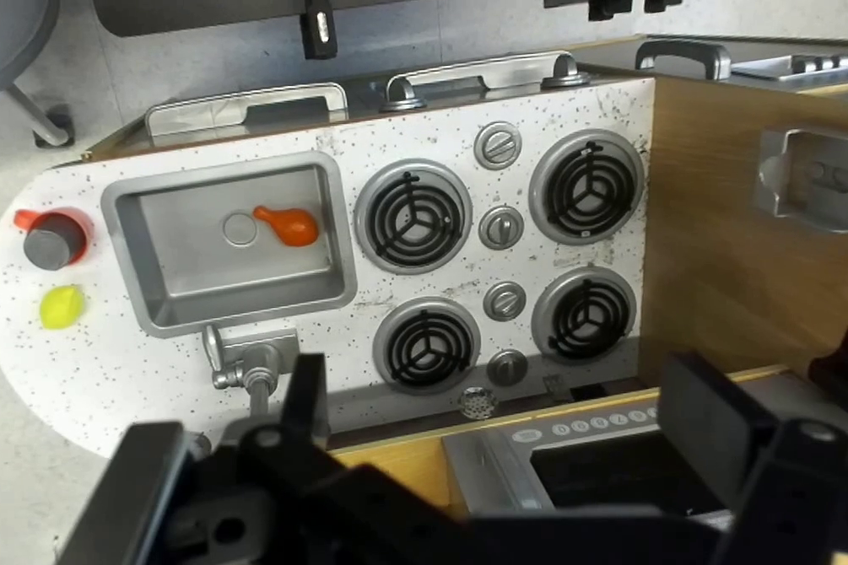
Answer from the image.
[INFO] the yellow lemon physical width: 4.9 cm
[INFO] depth to the counter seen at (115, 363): 73.5 cm
[INFO] lens-to-stove distance: 70.6 cm
[INFO] the stove seen at (501, 262) distance from the counter: 46.9 cm
[INFO] the drain depth estimate: 74.4 cm
